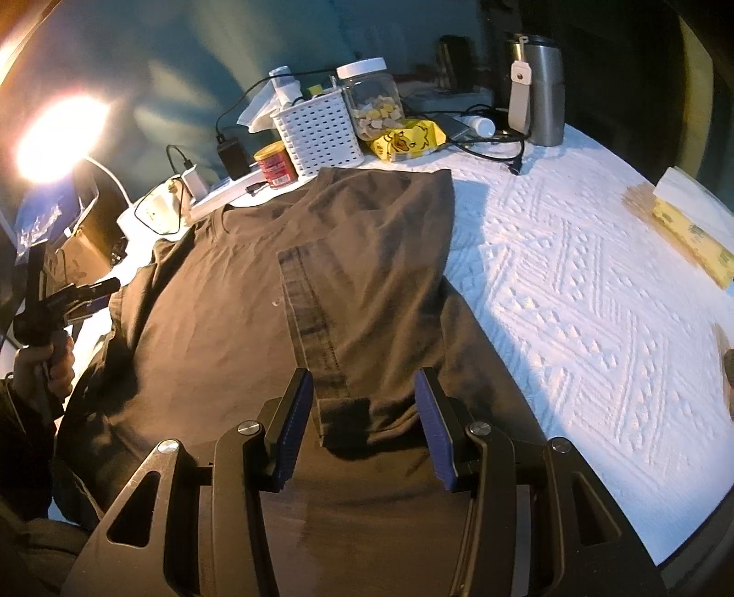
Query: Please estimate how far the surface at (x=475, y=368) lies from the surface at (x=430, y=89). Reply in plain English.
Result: Just about 23.8 inches.
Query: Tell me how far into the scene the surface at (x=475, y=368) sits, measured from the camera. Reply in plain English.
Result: It's roughly 5.5 inches from the lens.
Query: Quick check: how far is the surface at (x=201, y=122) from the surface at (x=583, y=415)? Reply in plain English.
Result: It comes to 23.0 inches.
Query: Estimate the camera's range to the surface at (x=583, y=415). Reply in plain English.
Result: 4.3 inches or so.
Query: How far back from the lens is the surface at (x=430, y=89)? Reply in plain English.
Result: 18.8 inches.
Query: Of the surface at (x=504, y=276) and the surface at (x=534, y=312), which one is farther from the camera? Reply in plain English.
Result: The surface at (x=504, y=276) is further away.
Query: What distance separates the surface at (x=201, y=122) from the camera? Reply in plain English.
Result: About 13.8 inches.
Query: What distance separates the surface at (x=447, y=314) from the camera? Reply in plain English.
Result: That's 6.5 inches.
